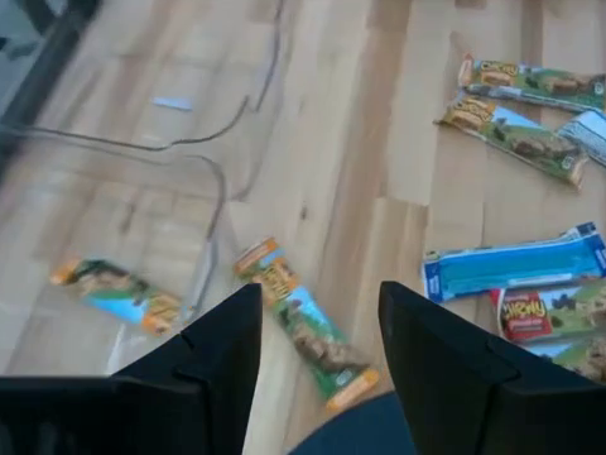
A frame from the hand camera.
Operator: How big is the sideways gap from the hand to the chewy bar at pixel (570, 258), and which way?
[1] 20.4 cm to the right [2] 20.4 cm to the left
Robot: 1
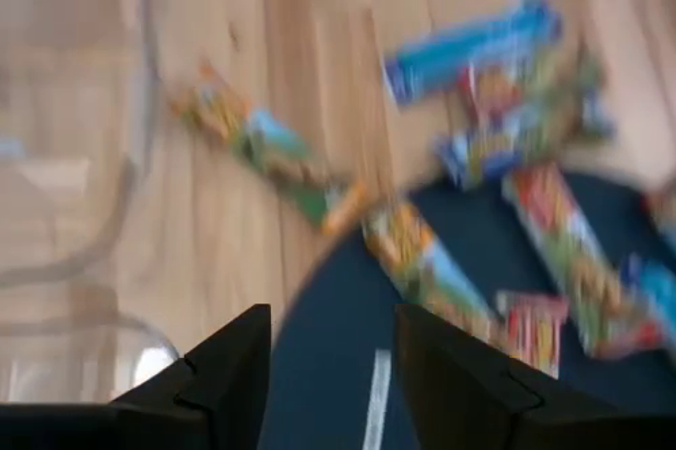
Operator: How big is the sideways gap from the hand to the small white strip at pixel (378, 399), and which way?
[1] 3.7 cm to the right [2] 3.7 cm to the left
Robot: 1
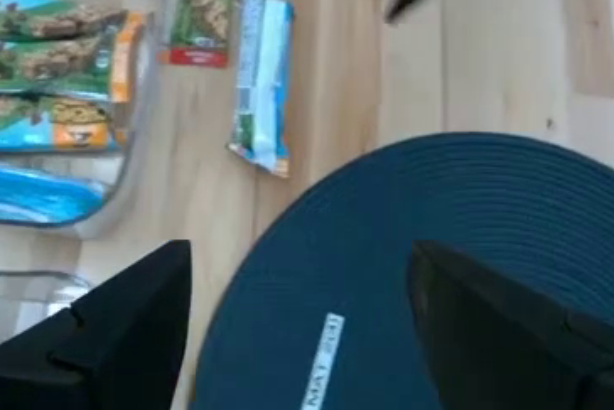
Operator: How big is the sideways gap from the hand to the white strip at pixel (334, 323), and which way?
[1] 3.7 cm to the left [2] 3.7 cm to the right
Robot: 2
